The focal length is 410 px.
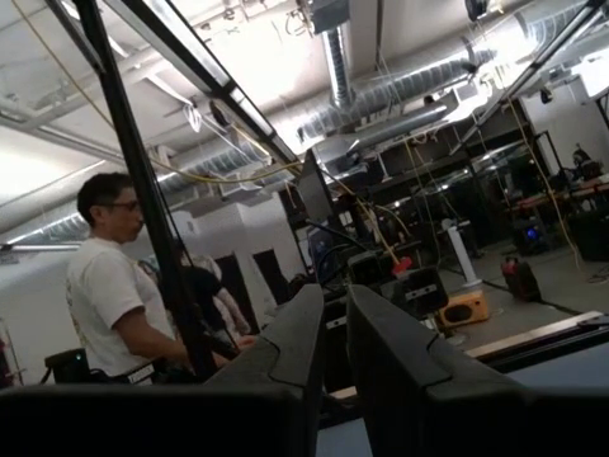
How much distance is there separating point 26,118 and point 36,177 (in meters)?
1.24

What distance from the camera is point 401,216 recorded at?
19.009 ft

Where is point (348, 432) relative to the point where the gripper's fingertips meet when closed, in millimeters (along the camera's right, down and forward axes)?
(64, 323, 584)

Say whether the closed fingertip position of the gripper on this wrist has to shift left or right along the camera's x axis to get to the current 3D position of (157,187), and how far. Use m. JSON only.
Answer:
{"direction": "left", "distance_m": 0.310}

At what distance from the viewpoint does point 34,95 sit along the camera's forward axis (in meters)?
3.09

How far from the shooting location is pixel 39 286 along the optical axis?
4.72 m

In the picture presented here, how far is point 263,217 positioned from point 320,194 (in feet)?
14.32

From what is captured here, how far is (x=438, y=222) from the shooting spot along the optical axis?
5692 mm

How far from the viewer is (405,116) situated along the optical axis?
5.42 meters

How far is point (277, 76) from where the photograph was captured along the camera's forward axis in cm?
408.4

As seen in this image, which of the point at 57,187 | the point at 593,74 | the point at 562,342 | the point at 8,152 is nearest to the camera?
the point at 562,342

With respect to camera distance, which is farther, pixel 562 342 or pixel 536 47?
pixel 536 47

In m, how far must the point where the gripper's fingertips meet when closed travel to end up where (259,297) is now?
5.77

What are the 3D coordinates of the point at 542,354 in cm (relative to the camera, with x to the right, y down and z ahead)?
(41.0, 21.8, 71.6)

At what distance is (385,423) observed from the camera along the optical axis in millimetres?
78

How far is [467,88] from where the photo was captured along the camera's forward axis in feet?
17.48

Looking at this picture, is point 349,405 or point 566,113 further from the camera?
point 566,113

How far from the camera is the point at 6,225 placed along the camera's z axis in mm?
4745

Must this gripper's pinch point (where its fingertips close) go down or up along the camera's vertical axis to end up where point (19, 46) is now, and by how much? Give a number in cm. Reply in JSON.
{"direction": "up", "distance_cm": 120.0}

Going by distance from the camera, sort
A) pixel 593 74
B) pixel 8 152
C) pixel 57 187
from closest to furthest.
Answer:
pixel 8 152, pixel 57 187, pixel 593 74

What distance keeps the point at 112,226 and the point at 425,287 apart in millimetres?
1148

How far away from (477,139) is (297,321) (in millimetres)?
6253

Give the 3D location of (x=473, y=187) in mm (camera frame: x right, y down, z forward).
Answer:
(2299, -558, 5669)

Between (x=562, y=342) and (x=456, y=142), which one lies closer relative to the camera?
(x=562, y=342)

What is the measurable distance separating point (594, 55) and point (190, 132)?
497.8cm

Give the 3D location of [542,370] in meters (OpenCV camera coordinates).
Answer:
(0.385, 0.230, 0.672)

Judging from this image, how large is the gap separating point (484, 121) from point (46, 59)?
5.15 m
